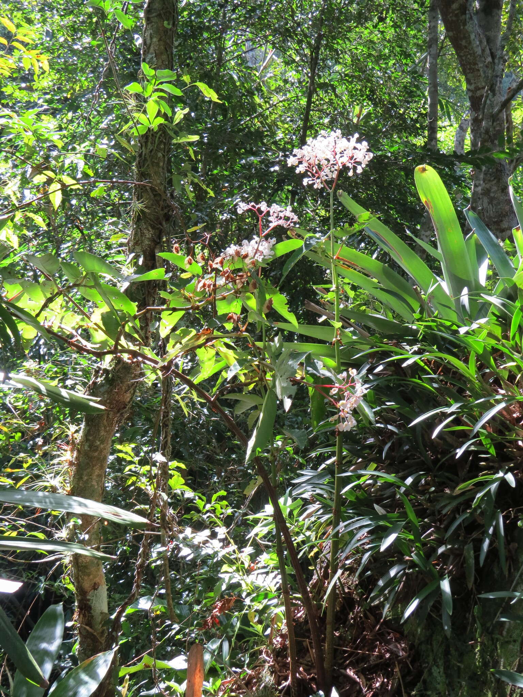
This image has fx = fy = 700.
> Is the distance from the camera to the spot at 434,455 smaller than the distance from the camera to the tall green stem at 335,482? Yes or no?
no
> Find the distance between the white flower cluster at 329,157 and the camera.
1.28 m
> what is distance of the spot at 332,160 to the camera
1.27 m
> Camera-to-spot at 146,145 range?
1.61 m
